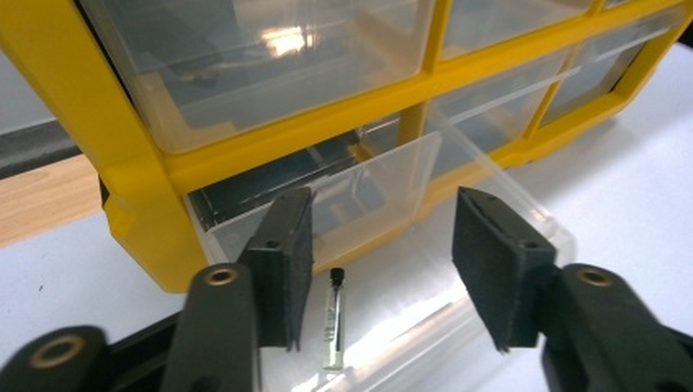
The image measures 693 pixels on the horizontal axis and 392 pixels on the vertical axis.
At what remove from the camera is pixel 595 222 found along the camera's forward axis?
262mm

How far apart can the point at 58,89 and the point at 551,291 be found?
0.121m

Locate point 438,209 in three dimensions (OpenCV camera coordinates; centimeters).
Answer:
(6.8, 1.0, 26.5)

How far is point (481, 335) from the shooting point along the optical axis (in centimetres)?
21.0

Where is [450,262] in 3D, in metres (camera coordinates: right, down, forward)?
(0.069, 0.044, 0.239)

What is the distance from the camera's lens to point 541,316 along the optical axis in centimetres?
7.4

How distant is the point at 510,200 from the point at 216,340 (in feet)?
0.395

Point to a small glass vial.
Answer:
(334, 319)

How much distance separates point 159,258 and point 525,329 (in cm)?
12.8

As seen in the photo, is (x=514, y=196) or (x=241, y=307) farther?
(x=514, y=196)

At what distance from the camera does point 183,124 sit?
120mm

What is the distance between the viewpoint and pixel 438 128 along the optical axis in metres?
0.176

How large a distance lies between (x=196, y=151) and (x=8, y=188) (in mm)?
283

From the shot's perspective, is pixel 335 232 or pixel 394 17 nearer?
pixel 394 17

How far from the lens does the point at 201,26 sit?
4.05 inches

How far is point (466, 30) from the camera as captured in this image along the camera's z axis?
0.537 ft

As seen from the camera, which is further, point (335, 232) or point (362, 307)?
point (362, 307)

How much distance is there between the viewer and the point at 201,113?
0.395 feet
